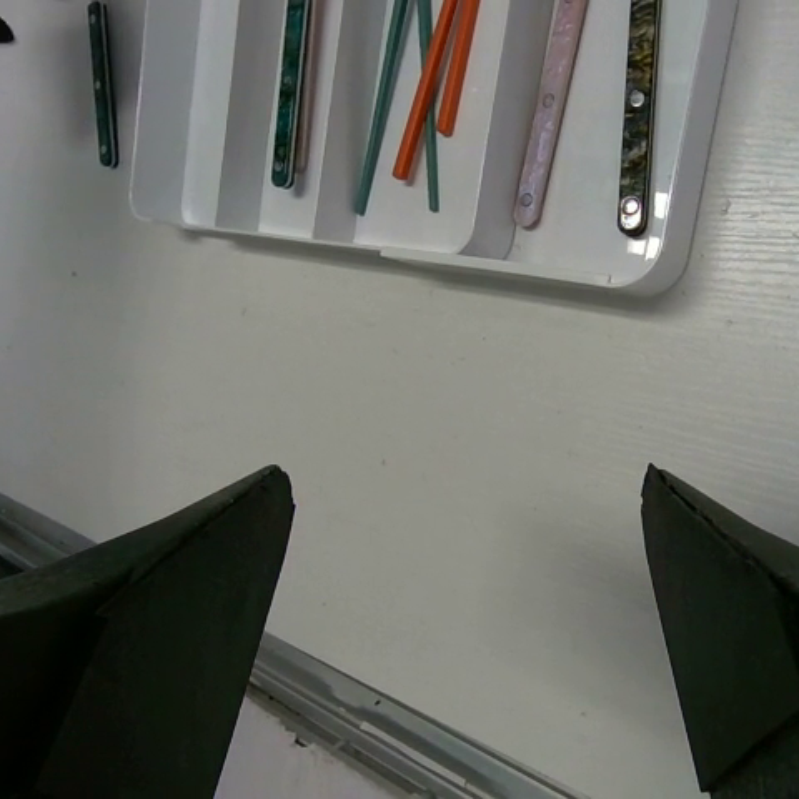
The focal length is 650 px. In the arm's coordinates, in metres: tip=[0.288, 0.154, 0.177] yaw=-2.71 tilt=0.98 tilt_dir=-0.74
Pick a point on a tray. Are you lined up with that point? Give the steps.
Tray: at (678, 233)
Spot straight below the gripper: (660, 444)
Error right in the picture ≈ 0.012 m
Error up in the picture ≈ 0.088 m
Picture right, in the arm's axes = (cos(yaw), sin(yaw)) = (cos(-2.71), sin(-2.71)) = (-0.908, -0.418)
Picture up, in the arm's axes = (-sin(yaw), cos(yaw)) = (0.418, -0.908)
Move = error right × picture right + error up × picture up = 0.012 × (-0.908, -0.418) + 0.088 × (0.418, -0.908) = (0.026, -0.085) m
Target = tip + move = (0.288, 0.154) + (0.026, -0.085) = (0.314, 0.069) m
Distance to move = √(0.026² + (-0.085)²) = 0.089 m
Lined up (within 0.02 m)? 0.089 ≥ 0.02, so no
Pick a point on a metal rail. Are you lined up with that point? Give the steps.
Metal rail: at (343, 708)
Spot straight below the gripper: (660, 444)
Error right in the picture ≈ -0.193 m
Error up in the picture ≈ -0.171 m
Picture right, in the arm's axes = (cos(yaw), sin(yaw)) = (cos(-2.71), sin(-2.71)) = (-0.908, -0.418)
Picture up, in the arm's axes = (-sin(yaw), cos(yaw)) = (0.418, -0.908)
Move = error right × picture right + error up × picture up = -0.193 × (-0.908, -0.418) + (-0.171) × (0.418, -0.908) = (0.104, 0.236) m
Target = tip + move = (0.288, 0.154) + (0.104, 0.236) = (0.392, 0.390) m
Distance to move = √(0.104² + 0.236²) = 0.258 m
Lined up (within 0.02 m)? 0.258 ≥ 0.02, so no
